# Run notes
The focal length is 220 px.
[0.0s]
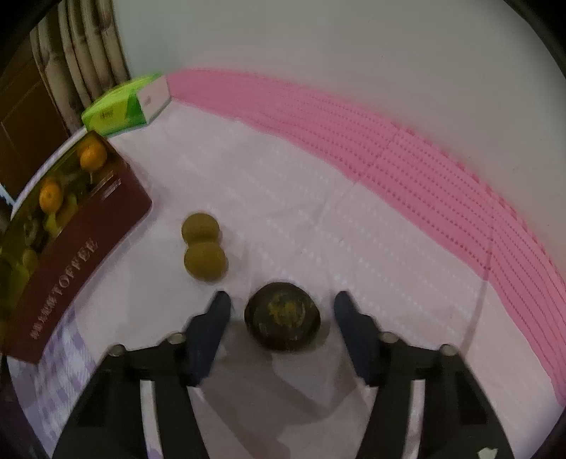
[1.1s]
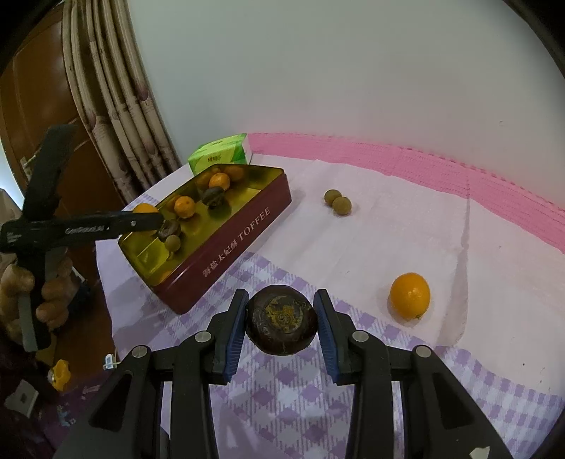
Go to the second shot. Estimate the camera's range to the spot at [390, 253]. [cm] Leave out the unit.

21.7

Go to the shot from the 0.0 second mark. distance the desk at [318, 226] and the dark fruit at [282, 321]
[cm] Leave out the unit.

7.4

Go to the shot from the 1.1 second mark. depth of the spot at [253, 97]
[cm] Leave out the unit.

55.9

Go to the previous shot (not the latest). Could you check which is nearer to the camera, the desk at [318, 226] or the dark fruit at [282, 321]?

dark fruit

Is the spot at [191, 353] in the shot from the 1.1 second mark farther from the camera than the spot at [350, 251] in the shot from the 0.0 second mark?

Nope

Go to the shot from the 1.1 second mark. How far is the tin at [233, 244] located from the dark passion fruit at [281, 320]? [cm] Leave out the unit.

16.3

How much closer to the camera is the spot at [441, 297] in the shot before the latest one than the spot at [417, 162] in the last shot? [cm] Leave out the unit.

22.5

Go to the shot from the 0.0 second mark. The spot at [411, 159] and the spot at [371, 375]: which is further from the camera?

spot at [411, 159]

